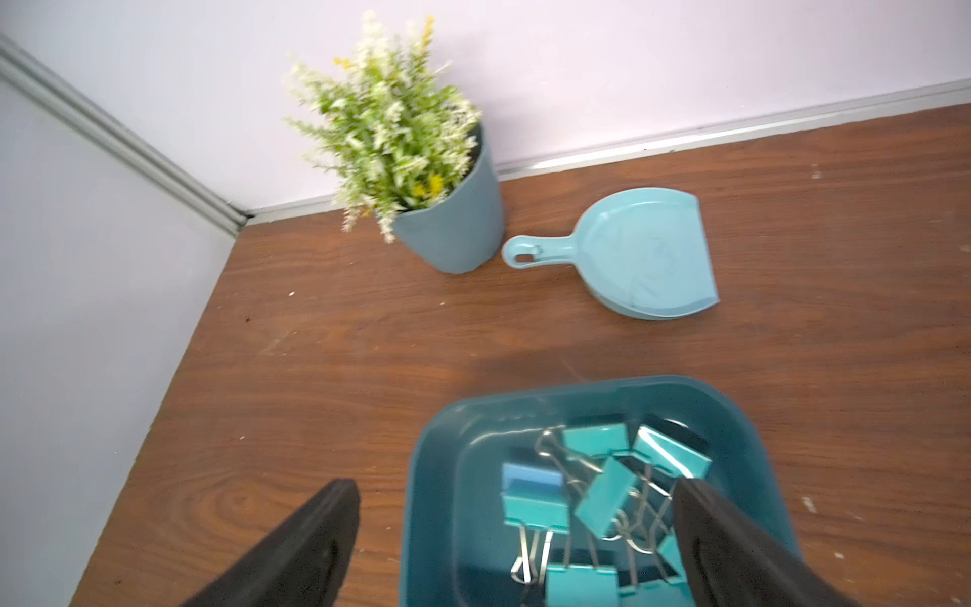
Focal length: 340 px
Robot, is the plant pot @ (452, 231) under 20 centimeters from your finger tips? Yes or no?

no

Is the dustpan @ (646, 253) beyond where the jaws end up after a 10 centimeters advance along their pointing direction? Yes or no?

yes

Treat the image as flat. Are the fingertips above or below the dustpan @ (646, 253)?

below

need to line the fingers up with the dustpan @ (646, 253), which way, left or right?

right

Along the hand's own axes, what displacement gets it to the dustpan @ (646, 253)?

15.9 centimeters to the right / 2.9 centimeters down / 28.8 centimeters forward

